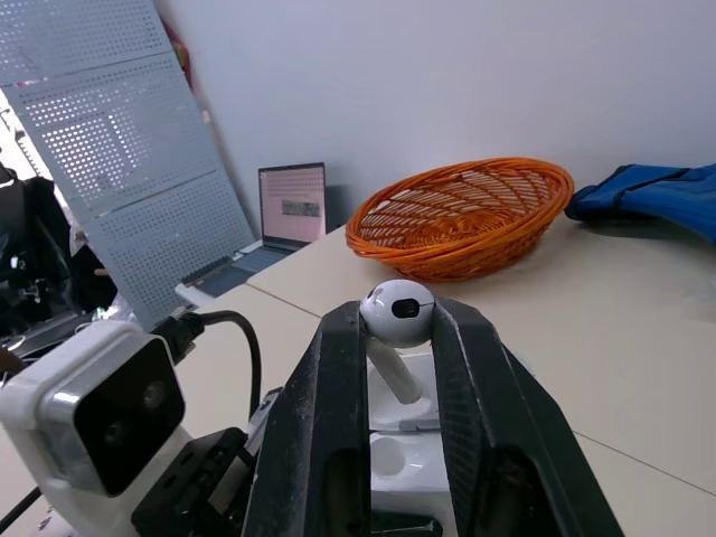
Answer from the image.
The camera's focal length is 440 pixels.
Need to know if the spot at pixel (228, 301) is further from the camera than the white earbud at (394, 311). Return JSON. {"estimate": true}
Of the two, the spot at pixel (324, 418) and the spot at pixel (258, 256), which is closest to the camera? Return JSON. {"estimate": "spot at pixel (324, 418)"}
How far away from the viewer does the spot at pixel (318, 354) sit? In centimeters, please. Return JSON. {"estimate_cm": 7.5}
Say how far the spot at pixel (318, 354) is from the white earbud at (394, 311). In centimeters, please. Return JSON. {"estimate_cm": 2.4}
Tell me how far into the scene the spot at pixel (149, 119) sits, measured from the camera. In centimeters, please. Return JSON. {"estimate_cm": 115.1}
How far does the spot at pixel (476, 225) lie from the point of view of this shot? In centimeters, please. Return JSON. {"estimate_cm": 57.6}
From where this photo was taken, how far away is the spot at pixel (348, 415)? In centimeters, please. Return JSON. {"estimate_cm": 6.2}
